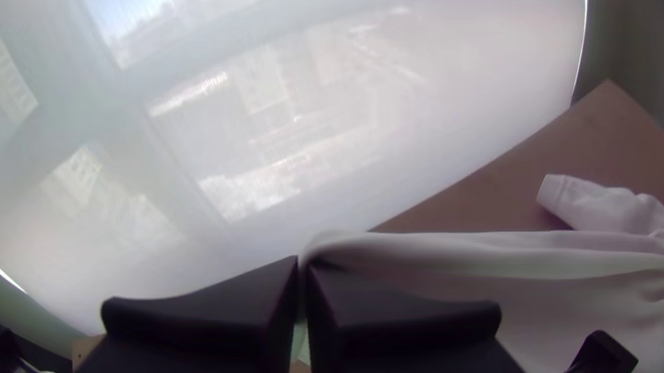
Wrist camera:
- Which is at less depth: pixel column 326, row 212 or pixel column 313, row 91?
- pixel column 313, row 91
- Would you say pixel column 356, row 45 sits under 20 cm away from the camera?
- no
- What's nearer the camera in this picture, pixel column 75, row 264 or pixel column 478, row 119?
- pixel column 75, row 264
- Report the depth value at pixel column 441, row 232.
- 26.1 cm
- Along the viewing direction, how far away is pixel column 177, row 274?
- 52.4 cm
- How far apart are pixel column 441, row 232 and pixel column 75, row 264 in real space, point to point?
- 67.2 cm
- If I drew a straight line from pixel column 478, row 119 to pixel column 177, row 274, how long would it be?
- 78.9 cm
